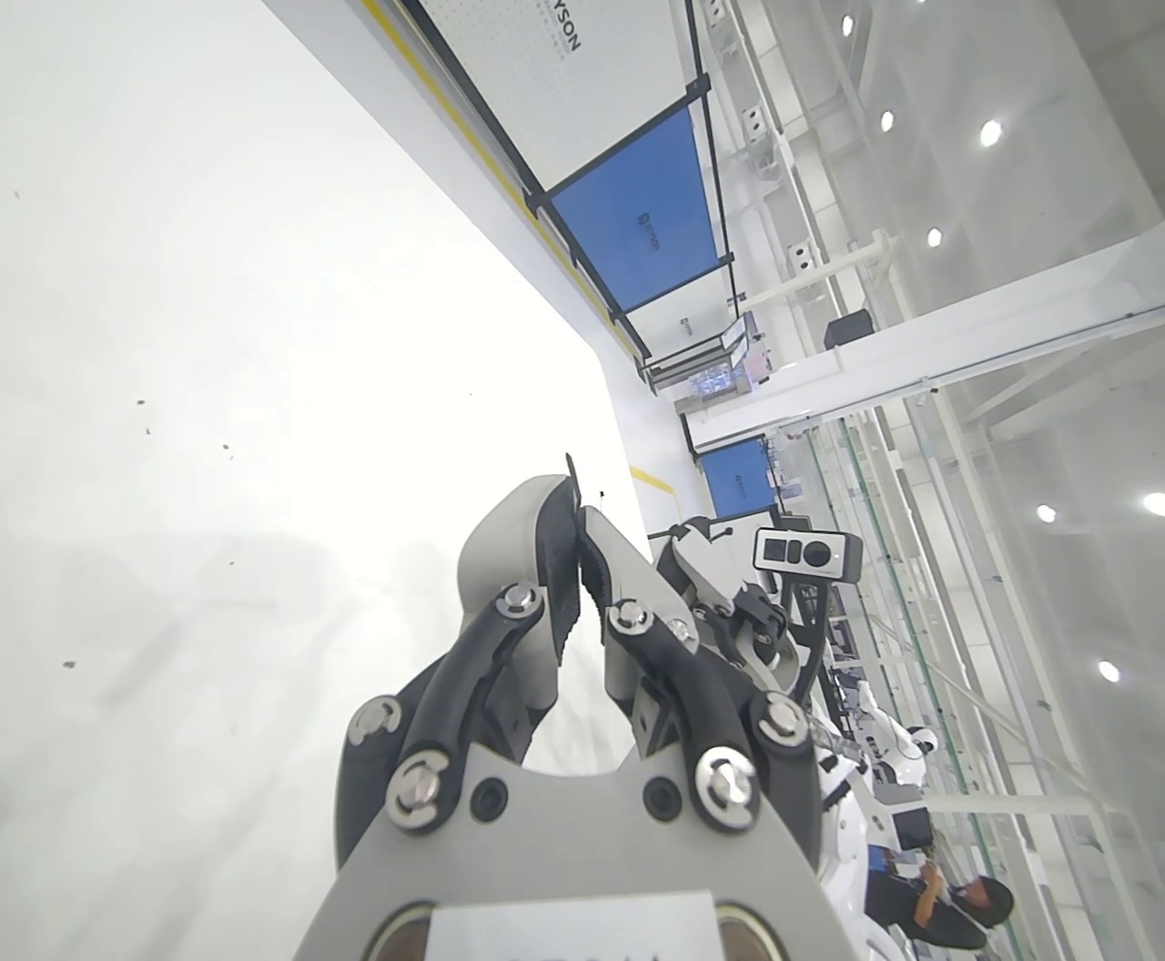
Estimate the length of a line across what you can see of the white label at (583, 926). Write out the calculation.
True size ≈ 3.3 cm
Edges: (430, 926), (716, 926)
Size in pixels = 716 - 430 = 286 px
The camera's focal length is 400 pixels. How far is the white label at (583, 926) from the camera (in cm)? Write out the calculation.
Depth = focal length * true size / size in pixels = 400 * 3.3 / 286 = 4.6 cm
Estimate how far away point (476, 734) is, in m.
0.073
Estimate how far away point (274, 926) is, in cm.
14.7
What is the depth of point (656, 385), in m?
3.180
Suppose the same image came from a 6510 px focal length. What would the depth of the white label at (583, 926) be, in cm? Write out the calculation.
Depth = focal length * true size / size in pixels = 6510 * 3.3 / 286 = 75.1 cm
